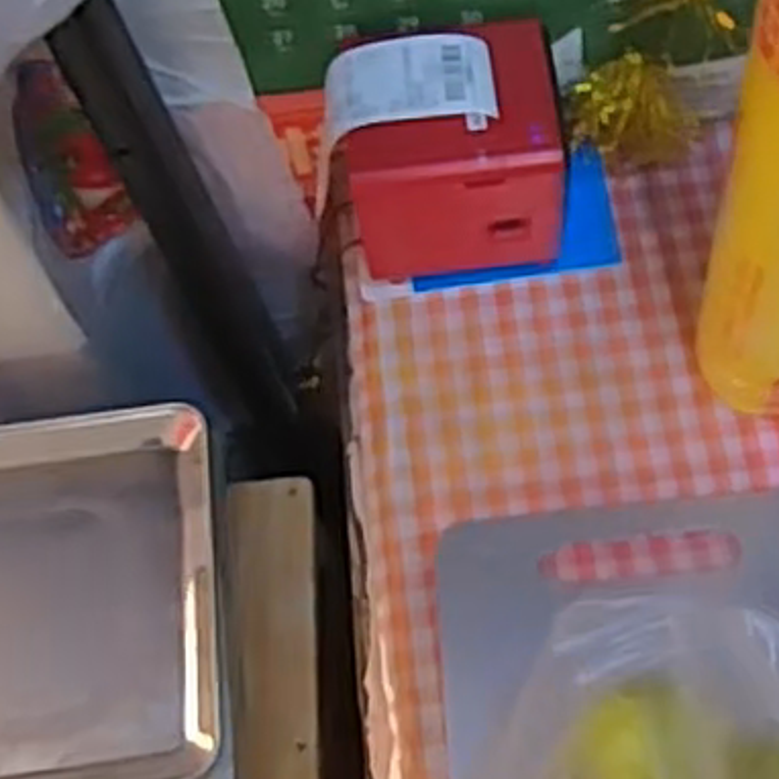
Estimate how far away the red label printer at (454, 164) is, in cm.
82.6
